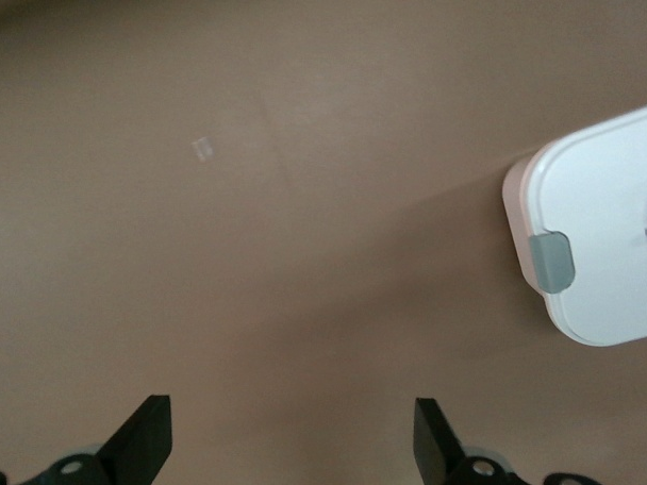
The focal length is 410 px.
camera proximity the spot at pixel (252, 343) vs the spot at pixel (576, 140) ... The spot at pixel (576, 140)
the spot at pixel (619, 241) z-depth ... 0.410 m
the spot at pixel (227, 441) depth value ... 0.661 m
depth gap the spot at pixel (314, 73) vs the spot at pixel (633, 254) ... 0.124 m
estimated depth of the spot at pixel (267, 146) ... 0.557 m
